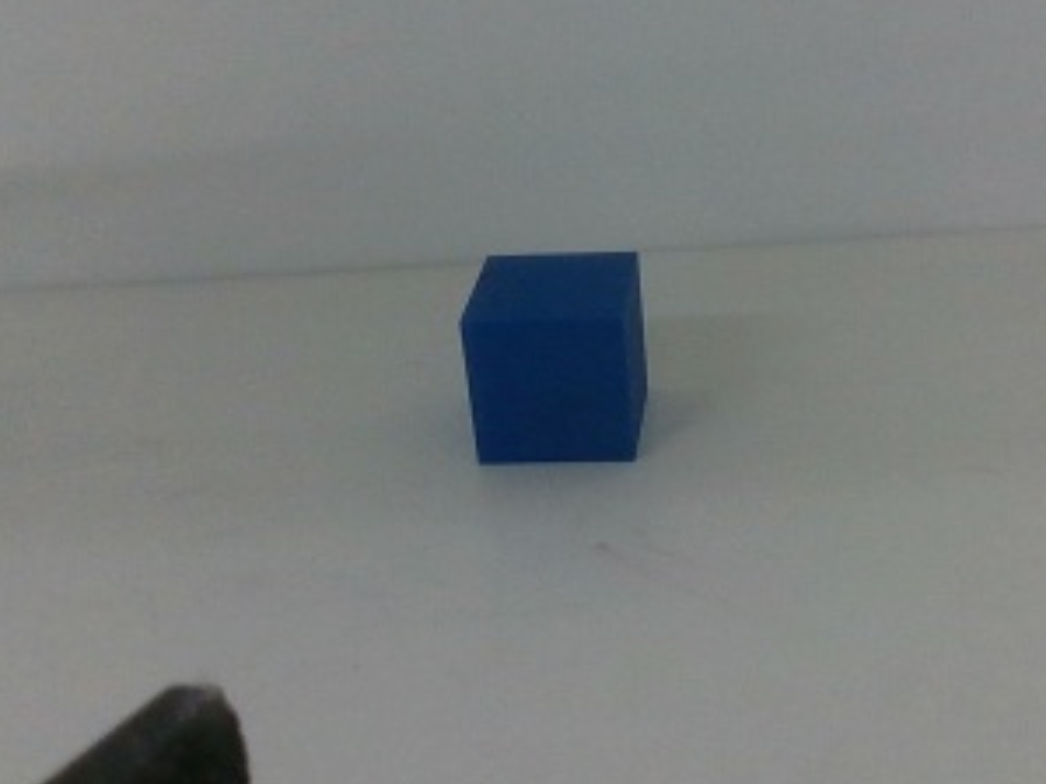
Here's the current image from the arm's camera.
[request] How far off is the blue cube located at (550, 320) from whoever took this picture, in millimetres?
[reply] 466 millimetres
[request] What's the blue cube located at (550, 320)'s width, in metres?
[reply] 0.053 metres
